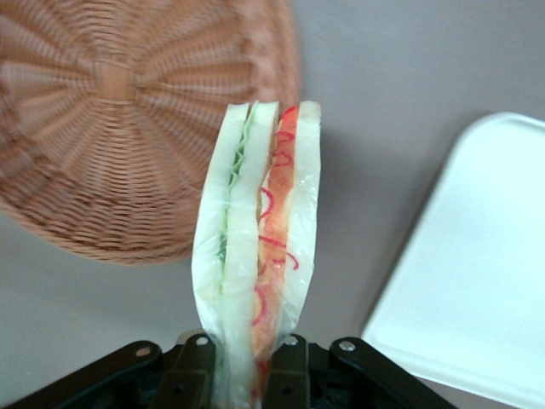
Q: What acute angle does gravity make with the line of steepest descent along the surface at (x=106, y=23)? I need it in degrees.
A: about 88 degrees
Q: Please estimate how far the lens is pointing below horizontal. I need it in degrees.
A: about 68 degrees
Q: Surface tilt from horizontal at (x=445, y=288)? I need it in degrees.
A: about 0 degrees
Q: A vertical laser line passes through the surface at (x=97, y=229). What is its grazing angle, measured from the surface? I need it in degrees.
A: about 35 degrees
